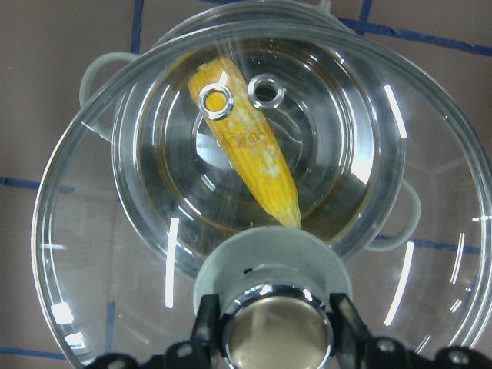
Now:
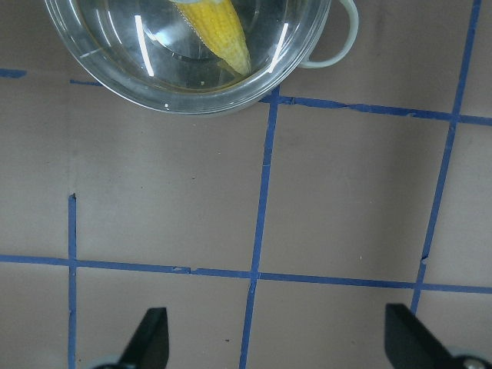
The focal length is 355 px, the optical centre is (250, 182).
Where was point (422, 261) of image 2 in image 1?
out of view
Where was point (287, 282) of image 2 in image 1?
out of view
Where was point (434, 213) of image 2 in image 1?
hidden
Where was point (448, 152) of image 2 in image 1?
hidden
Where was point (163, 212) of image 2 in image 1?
hidden
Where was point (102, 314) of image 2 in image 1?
out of view
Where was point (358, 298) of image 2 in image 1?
out of view
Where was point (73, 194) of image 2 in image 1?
[111, 301]
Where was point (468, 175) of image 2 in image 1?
out of view
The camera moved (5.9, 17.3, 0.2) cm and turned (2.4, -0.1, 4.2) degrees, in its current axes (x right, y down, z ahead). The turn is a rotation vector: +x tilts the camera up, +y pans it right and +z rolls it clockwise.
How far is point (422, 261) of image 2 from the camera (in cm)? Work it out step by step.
Match in image 1: out of view, so can't triangulate
Depth by eye: about 49.9 cm
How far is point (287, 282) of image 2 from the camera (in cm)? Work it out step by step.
Match in image 1: out of view, so can't triangulate
Depth by eye: about 49.6 cm
